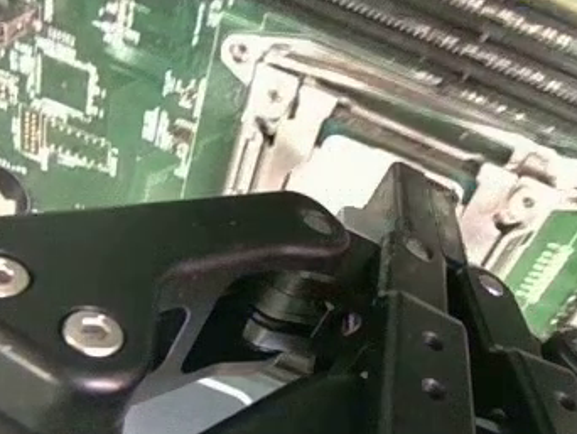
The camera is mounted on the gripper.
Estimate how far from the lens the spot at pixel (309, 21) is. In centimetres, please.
About 16.2cm from the camera.
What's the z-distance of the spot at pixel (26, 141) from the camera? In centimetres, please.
Estimated at 21.2cm.
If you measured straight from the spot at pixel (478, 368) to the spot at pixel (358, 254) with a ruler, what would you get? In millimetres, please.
They're about 30mm apart.
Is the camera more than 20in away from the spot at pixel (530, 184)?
No
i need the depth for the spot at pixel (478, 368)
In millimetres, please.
About 106mm.
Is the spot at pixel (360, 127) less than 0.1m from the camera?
No
